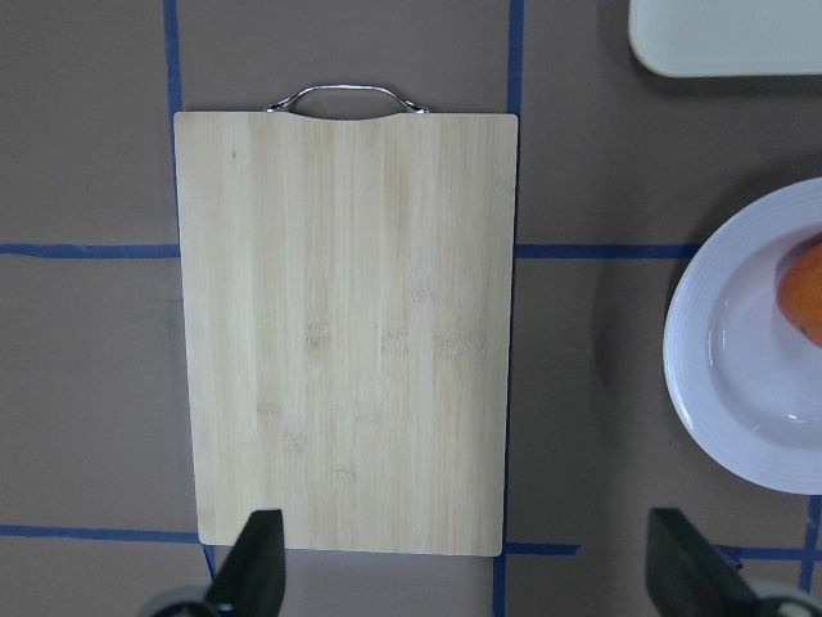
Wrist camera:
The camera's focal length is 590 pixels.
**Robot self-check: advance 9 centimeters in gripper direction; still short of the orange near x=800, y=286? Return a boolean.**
true

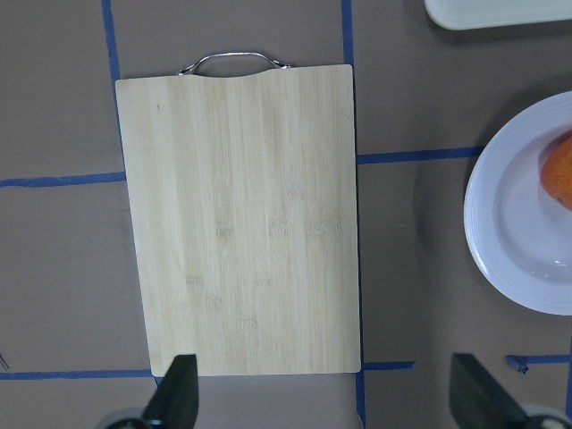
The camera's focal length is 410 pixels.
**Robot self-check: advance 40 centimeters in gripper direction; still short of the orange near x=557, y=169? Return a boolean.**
false

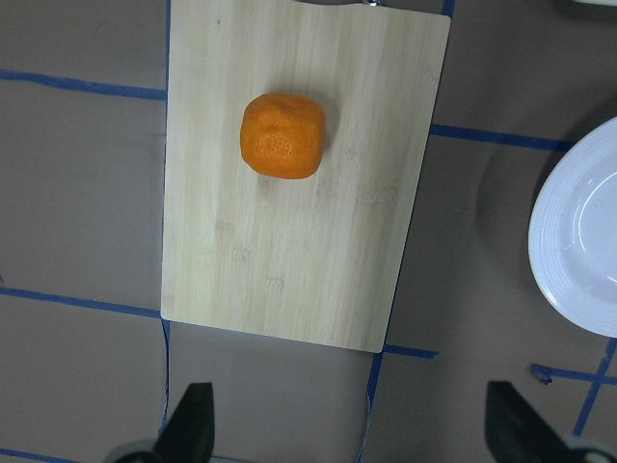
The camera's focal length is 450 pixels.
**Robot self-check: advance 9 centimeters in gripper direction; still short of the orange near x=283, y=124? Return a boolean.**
true

